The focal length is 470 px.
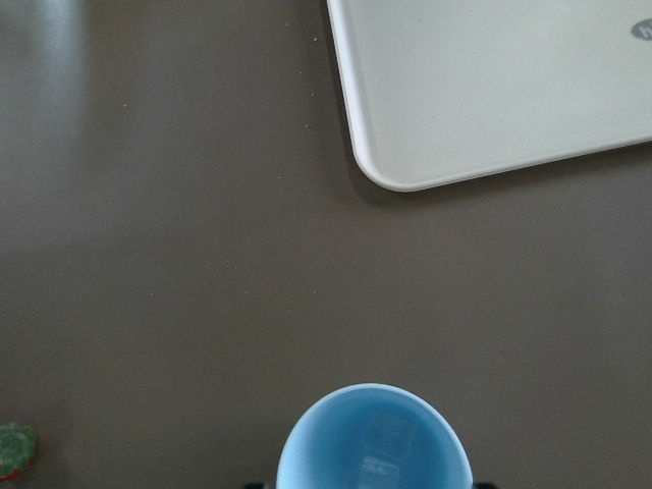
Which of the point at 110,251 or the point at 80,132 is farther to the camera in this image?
the point at 80,132

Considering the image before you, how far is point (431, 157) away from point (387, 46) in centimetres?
9.5

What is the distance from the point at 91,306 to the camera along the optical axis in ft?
1.056

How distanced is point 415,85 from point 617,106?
13.0cm

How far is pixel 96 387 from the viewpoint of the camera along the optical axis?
30.4 cm

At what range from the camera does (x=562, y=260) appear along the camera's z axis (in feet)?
0.921

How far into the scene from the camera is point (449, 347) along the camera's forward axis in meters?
0.277

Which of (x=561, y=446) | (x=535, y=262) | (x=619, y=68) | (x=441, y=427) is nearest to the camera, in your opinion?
(x=441, y=427)

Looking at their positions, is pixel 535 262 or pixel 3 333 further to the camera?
pixel 3 333

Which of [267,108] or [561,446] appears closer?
[561,446]

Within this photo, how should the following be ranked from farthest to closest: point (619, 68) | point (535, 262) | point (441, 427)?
1. point (619, 68)
2. point (535, 262)
3. point (441, 427)

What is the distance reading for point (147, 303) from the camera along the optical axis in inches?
12.43

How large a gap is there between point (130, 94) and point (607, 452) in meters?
0.398

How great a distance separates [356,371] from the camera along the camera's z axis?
28.1 cm

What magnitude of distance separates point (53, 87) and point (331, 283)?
28.7cm

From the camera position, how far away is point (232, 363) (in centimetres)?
29.5

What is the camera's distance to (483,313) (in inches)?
11.00

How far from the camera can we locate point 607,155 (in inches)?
11.60

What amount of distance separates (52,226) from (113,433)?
15.7 centimetres

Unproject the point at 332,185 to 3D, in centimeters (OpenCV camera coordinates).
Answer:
(0.4, -3.9, 31.8)

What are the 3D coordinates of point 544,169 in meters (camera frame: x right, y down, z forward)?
(0.138, -0.047, 0.298)

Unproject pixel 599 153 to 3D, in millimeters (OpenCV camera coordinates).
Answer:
(171, -56, 296)

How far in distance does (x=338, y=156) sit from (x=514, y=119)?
0.389 feet
